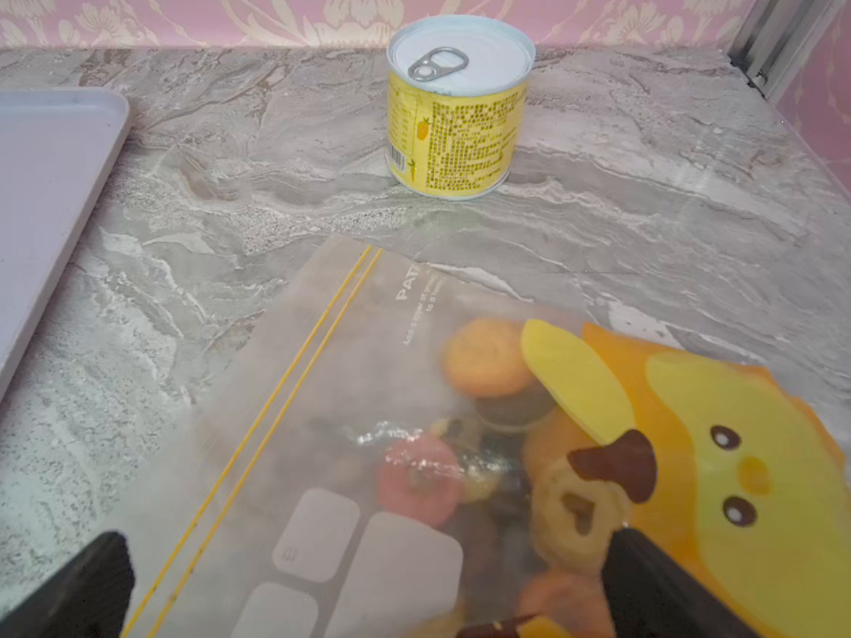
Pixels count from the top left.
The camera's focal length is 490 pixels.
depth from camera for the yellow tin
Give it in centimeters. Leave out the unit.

24.5

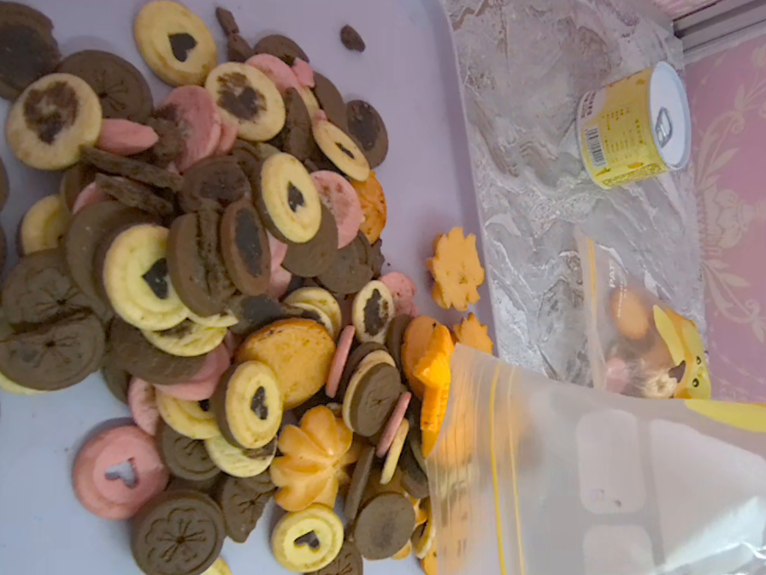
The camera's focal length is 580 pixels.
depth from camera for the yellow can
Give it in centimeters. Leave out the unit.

42.3

